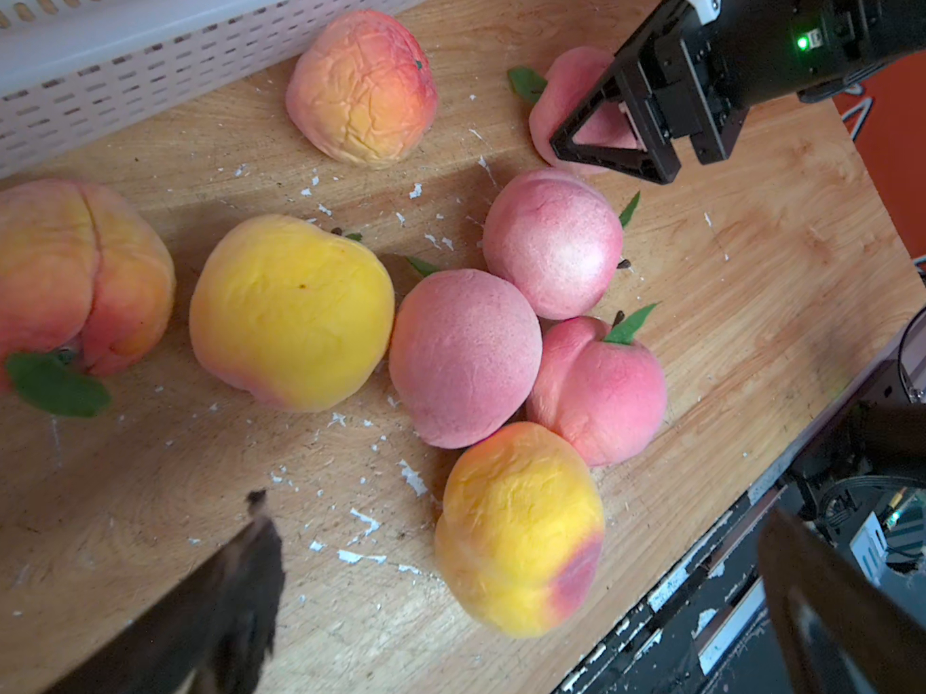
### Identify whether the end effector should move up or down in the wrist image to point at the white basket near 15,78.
Up.

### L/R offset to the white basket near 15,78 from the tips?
Left 131 mm.

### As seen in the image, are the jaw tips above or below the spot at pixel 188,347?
Below.

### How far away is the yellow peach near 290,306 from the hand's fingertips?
About 116 mm.

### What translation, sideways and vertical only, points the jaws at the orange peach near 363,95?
Left 65 mm and up 65 mm.

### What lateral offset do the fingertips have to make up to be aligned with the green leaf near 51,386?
Left 159 mm.

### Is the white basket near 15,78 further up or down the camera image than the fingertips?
Up.

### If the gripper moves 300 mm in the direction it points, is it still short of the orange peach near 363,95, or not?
No.

